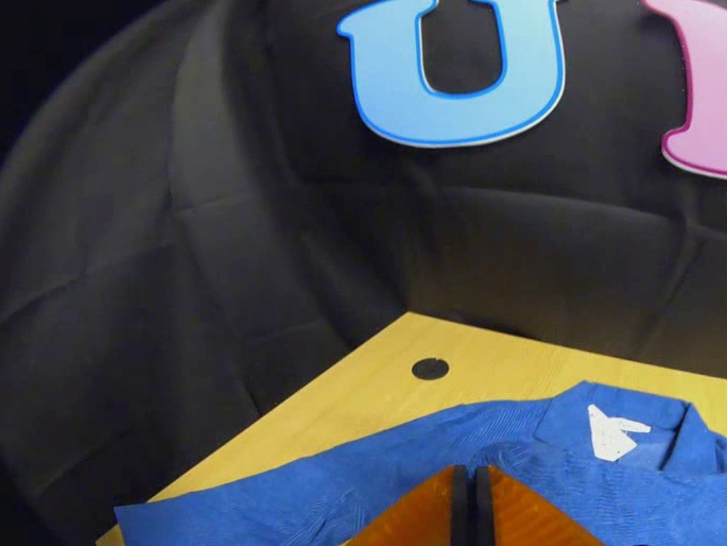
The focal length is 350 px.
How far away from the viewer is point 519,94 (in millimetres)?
311

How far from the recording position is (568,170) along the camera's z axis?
1.049 feet

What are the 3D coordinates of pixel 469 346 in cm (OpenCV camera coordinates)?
(16.4, 13.0, 50.0)

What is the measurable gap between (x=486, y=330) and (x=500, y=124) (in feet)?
1.21

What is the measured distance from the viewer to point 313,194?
24.10 inches

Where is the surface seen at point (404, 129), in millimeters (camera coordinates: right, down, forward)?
(41, -219, 418)

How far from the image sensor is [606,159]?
28.3 cm

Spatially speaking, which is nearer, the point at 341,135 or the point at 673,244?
the point at 673,244

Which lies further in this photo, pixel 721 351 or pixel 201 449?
pixel 201 449

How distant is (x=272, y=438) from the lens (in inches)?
14.81

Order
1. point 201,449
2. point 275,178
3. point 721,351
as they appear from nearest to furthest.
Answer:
point 721,351
point 275,178
point 201,449

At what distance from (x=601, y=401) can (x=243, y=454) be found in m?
0.45

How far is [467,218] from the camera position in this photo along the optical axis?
44.4cm

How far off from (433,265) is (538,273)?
171 millimetres

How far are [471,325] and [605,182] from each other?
354mm

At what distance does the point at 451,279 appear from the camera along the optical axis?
525 millimetres

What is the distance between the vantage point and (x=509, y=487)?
95 millimetres
